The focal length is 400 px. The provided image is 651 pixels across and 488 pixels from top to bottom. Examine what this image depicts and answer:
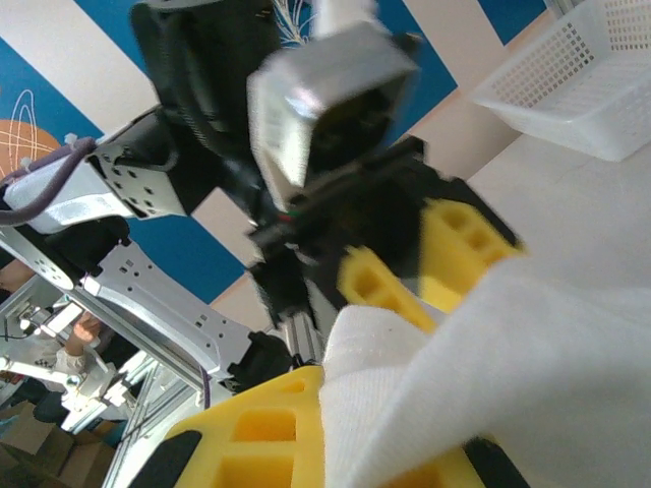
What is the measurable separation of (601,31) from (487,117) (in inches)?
8.60

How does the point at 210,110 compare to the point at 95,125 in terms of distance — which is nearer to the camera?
the point at 210,110

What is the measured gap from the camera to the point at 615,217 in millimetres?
447

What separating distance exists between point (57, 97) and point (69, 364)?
0.956 metres

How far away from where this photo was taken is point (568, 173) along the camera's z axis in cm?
55.4

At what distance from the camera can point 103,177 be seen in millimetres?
266

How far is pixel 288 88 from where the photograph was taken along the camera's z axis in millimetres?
120

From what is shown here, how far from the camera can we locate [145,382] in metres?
1.121

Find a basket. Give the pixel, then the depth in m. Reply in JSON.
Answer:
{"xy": [580, 82], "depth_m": 0.695}

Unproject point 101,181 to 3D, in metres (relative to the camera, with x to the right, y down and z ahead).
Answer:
(-0.151, -0.043, 0.270)

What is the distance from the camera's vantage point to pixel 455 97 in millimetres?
745

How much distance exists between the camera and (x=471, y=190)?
0.548 ft

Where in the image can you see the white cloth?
[529,377]

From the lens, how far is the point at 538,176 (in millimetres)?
595

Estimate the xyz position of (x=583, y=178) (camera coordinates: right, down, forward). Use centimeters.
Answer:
(34.5, -8.7, 52.6)

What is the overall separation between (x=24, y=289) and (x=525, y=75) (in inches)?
43.92

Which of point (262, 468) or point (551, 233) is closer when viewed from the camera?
point (262, 468)

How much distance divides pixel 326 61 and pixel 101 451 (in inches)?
138.84

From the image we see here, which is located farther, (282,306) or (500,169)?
(500,169)
